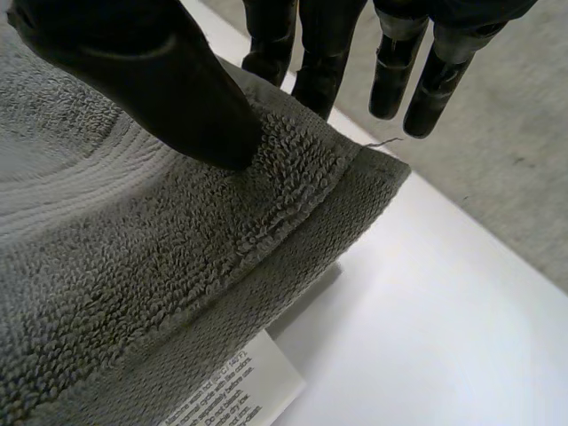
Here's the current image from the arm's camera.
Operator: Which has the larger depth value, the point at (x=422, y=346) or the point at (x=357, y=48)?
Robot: the point at (x=357, y=48)
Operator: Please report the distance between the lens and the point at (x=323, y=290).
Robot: approx. 32.0 centimeters
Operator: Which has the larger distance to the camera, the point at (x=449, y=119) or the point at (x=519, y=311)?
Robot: the point at (x=449, y=119)
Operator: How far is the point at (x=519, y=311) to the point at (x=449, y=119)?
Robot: approx. 29.1 centimeters
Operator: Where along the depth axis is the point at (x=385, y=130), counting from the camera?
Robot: approx. 59.7 centimeters
